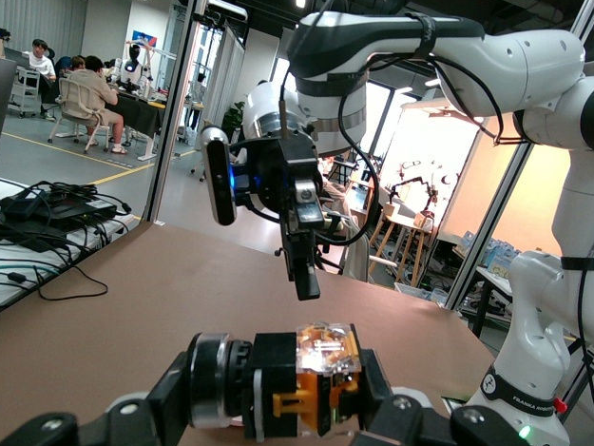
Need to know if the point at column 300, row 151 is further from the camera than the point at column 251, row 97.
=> No.
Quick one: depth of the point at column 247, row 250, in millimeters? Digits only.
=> 1453
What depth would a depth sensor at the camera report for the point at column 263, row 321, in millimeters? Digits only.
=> 973
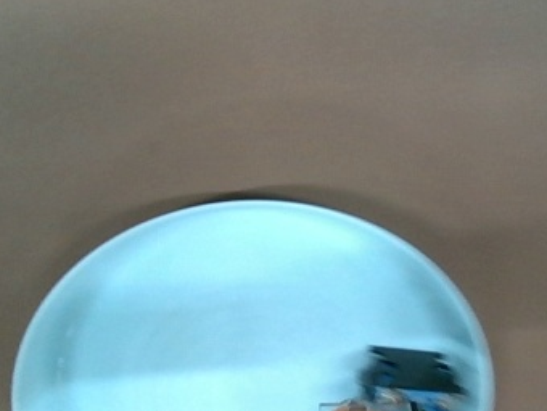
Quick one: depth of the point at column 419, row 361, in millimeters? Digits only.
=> 243
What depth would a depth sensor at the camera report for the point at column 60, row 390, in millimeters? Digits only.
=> 245
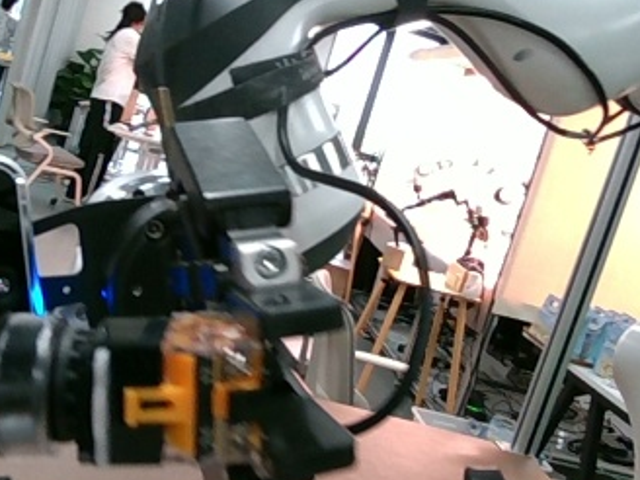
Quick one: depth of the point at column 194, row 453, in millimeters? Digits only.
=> 264
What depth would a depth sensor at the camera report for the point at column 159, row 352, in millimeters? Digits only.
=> 262
